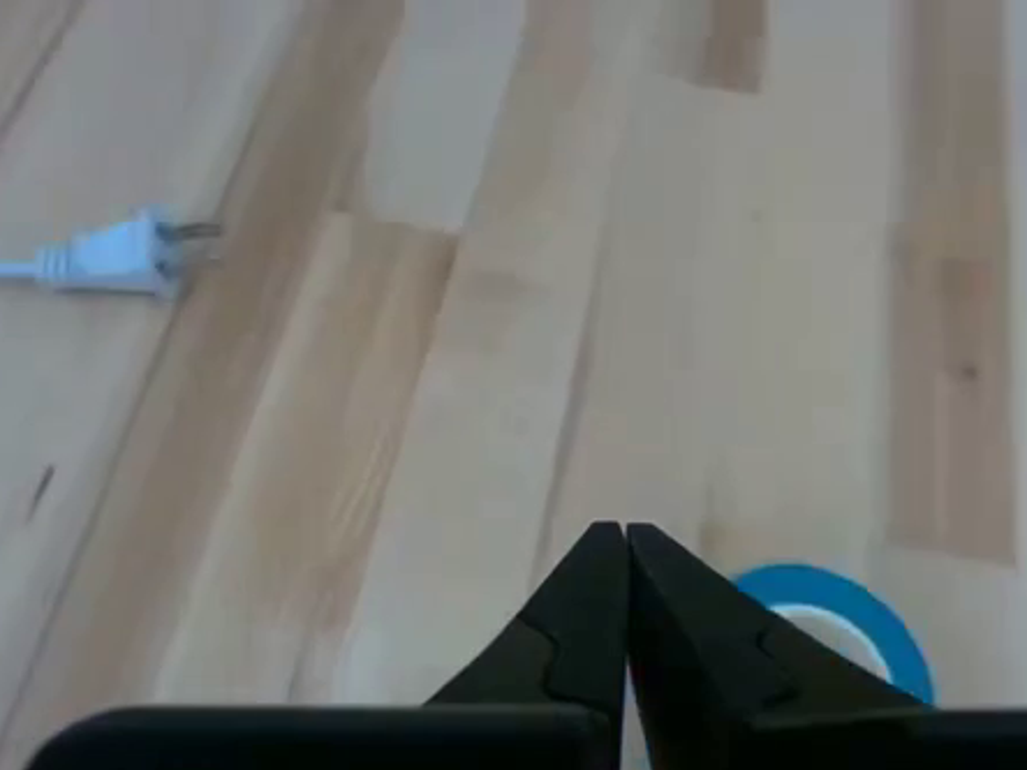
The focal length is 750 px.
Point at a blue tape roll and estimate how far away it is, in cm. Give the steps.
Location: (787, 586)
Edge pixels: (767, 567), (927, 665)
Span in the image = √((927 - 767)² + (665 - 567)²) = 188 px
Physical span ≈ 4.3 cm
Distance = focal length × physical span / span in the image = 750 × 4.3 / 188 = 17.2 cm
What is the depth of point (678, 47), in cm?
27.1
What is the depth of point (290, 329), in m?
0.225
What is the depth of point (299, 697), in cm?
18.9
